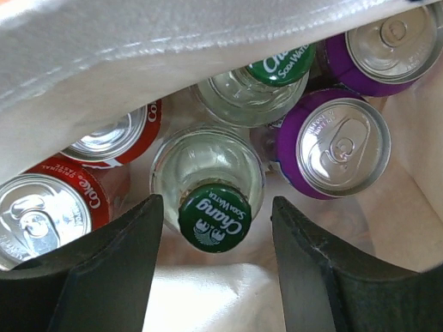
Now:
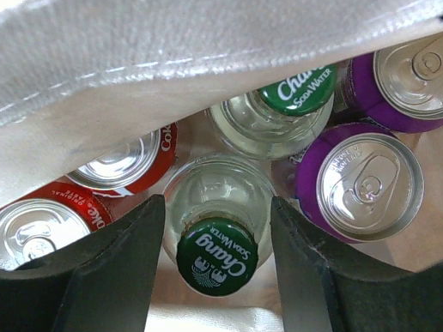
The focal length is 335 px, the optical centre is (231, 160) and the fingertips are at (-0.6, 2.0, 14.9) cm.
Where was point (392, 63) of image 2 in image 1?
[362, 32]
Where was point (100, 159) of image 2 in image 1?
[91, 132]
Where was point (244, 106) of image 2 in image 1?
[227, 79]
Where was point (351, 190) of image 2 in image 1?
[327, 151]
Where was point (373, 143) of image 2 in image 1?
[346, 107]
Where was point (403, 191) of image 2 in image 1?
[372, 150]
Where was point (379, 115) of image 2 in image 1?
[351, 80]
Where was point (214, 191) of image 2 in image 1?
[206, 160]
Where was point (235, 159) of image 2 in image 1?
[220, 128]
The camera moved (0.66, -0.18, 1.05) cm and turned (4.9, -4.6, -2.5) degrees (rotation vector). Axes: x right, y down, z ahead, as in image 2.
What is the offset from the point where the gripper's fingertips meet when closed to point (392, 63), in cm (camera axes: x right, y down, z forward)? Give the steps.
In image 1: (362, 32)
Lens distortion: small
With the camera's turn undone = (362, 32) rotated by (-4.9, 4.6, 2.5) degrees = (395, 66)
Shift in x = 395 − 392 = 3 px, too small to triangulate
Estimated depth ≈ 16.4 cm
Right of the camera = (x − centre x) × depth / focal length = (392 − 231) × 16.4 / 335 = 7.9 cm
Down from the camera = (y − centre y) × depth / focal length = (63 − 160) × 16.4 / 335 = -4.7 cm
Offset = (right, down, depth) − fingertips = (7.9, -4.7, 16.4) − (-0.6, 2.0, 14.9) = (8.5, -6.7, 1.5) cm
Between the fingers? no
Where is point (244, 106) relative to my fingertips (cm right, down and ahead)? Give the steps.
In image 1: (227, 79)
Lens distortion: small
With the camera's turn undone = (227, 79) rotated by (-4.9, 4.6, 2.5) degrees = (257, 109)
Shift in x = 257 − 244 = 13 px
Pixels from centre = 257 − 231 = 26 px
Depth = (focal length × move right − pixels from centre × move ahead) / shift = (335 × 0.66 − 26 × 1.05) / 13 = (221.1 − 27.3) / 13 = 193.8 / 13 = 14.9 cm
Right of the camera = (x − centre x) × depth / focal length = (244 − 231) × 14.9 / 335 = 0.6 cm
Down from the camera = (y − centre y) × depth / focal length = (106 − 160) × 14.9 / 335 = -2.4 cm
Offset = (right, down, depth) − fingertips = (0.6, -2.4, 14.9) − (-0.6, 2.0, 14.9) = (1.2, -4.4, 0.0) cm
Between the fingers? no
